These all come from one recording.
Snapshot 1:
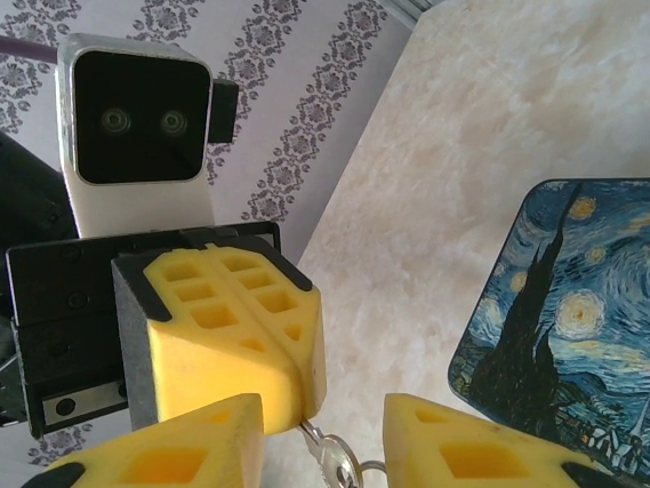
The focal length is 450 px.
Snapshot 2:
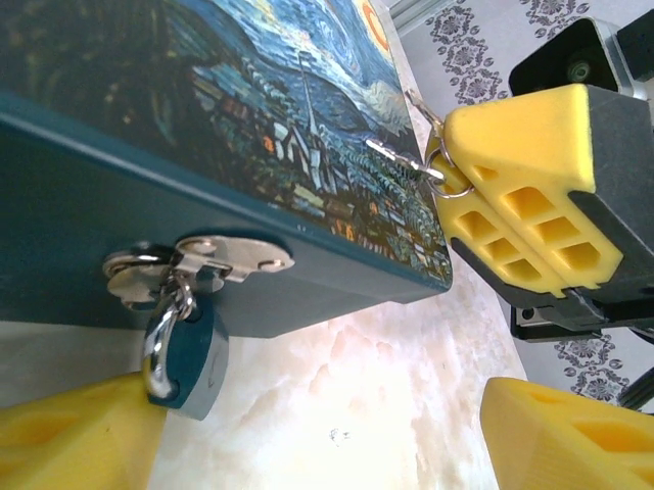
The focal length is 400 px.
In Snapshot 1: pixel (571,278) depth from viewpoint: 20.9 cm.
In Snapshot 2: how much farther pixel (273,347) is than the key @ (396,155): 4.6 cm.
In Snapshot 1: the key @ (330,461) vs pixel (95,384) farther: Pixel (95,384).
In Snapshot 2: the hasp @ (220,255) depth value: 6.7 cm.
